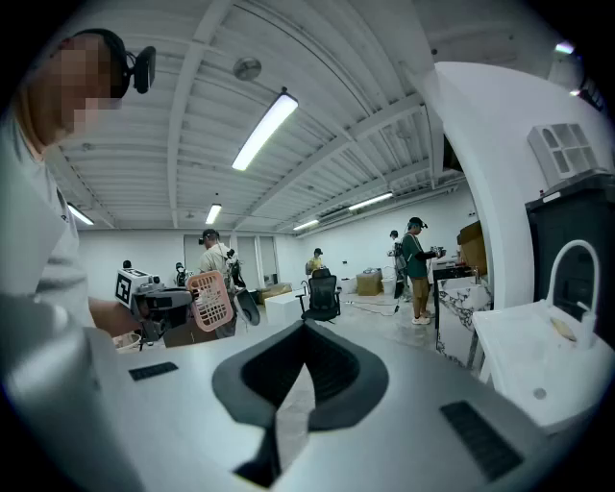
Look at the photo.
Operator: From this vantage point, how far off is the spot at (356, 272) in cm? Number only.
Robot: 489
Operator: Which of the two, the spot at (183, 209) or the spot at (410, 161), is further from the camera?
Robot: spot at (183, 209)
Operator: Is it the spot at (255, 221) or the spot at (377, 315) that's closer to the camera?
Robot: spot at (377, 315)
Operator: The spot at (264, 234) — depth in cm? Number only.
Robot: 523
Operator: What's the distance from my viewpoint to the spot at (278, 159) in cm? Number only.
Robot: 211
